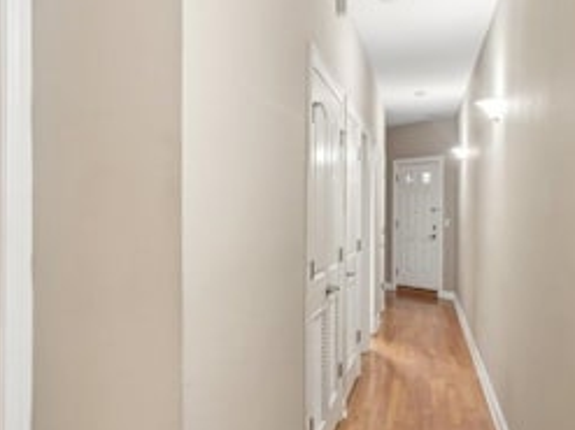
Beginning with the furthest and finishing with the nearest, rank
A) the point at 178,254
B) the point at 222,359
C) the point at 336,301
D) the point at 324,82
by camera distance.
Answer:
the point at 336,301 → the point at 324,82 → the point at 222,359 → the point at 178,254

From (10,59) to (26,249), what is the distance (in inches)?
16.8

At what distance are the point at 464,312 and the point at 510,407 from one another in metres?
4.24

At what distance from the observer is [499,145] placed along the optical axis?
4.65 meters

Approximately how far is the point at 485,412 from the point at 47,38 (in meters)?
4.10

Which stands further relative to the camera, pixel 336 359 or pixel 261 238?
pixel 336 359

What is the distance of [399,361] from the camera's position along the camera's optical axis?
249 inches

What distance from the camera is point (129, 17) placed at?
154 centimetres

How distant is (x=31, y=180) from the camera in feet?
5.12

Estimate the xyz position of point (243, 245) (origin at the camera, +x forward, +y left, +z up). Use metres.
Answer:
(2.05, 0.14, -0.09)

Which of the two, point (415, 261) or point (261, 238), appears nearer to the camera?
point (261, 238)

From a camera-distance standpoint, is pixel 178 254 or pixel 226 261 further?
pixel 226 261

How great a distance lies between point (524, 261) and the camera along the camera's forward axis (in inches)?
138

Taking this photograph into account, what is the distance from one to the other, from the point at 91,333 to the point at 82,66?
0.60m

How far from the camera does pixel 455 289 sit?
10068 millimetres

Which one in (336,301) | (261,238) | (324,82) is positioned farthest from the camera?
(336,301)

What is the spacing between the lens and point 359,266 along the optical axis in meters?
5.87

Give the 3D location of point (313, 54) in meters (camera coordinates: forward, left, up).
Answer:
(3.25, -0.09, 0.72)

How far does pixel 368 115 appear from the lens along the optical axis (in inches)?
273

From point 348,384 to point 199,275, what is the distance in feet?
11.6

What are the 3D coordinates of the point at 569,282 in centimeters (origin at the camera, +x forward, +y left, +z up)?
(253, -91, -23)

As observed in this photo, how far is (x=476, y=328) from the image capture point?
21.3 ft

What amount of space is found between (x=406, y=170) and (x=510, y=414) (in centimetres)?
795
